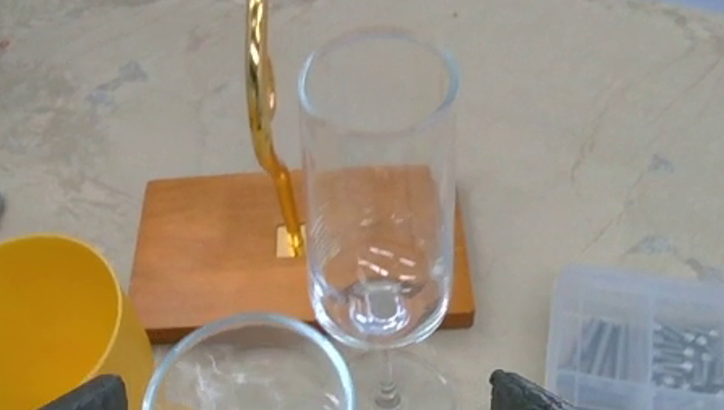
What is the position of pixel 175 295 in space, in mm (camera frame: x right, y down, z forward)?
(-116, 56, 427)

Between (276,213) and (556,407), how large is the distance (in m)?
0.360

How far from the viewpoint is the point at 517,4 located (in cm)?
62.3

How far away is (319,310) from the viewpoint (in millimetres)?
273

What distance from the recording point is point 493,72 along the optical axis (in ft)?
1.875

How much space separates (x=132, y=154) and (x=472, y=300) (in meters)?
0.283

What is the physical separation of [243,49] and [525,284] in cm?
31.5

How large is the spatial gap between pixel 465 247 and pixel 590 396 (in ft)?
0.392

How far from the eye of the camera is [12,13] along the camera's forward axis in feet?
2.154

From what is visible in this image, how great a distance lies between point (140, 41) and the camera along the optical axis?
0.619 meters

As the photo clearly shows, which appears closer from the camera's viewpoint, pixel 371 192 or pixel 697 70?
pixel 371 192

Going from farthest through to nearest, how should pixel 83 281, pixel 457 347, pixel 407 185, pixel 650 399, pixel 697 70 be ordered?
pixel 697 70
pixel 457 347
pixel 650 399
pixel 83 281
pixel 407 185

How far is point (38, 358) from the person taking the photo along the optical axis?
0.298 m

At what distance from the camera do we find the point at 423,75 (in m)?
0.222

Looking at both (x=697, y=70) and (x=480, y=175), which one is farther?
(x=697, y=70)

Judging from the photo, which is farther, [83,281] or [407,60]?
[83,281]

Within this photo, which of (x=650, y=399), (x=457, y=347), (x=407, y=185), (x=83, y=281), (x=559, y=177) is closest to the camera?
(x=407, y=185)

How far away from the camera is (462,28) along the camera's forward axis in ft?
1.989

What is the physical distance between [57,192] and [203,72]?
0.158 metres

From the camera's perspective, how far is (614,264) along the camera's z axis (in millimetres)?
452

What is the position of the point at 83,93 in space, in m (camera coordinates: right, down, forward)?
(-0.233, -0.093, 0.582)

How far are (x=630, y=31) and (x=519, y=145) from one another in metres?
0.157

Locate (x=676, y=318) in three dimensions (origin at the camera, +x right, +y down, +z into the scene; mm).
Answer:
(173, 63, 396)
